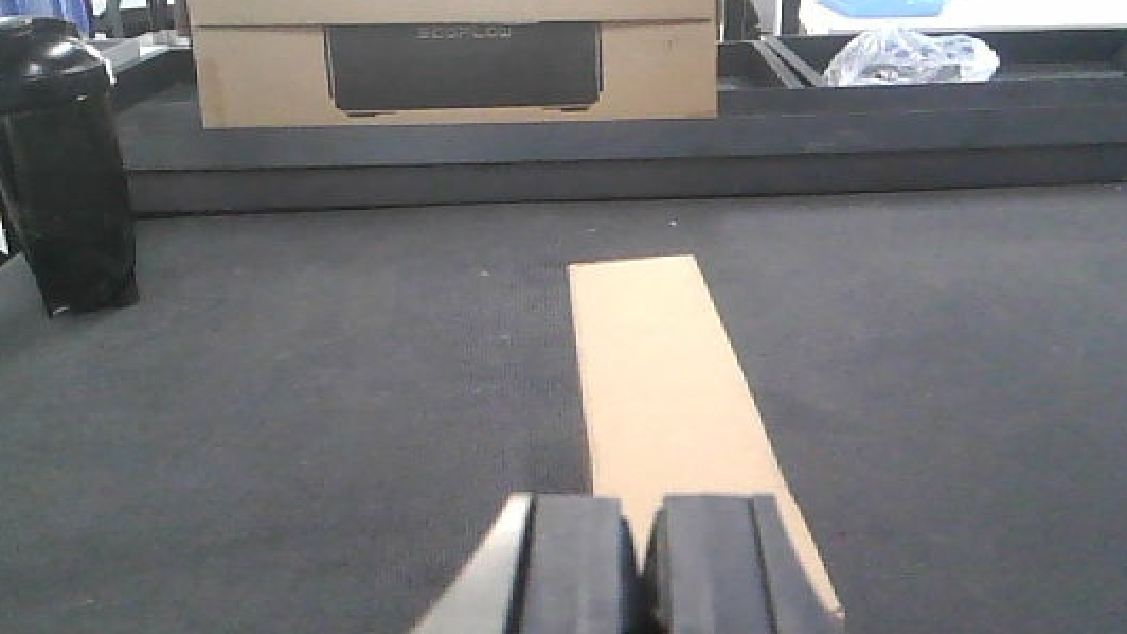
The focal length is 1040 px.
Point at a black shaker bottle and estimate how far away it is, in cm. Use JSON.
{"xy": [37, 79], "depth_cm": 67.8}
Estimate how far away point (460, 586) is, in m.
0.099
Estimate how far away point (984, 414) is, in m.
0.618
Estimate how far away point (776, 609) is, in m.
0.093
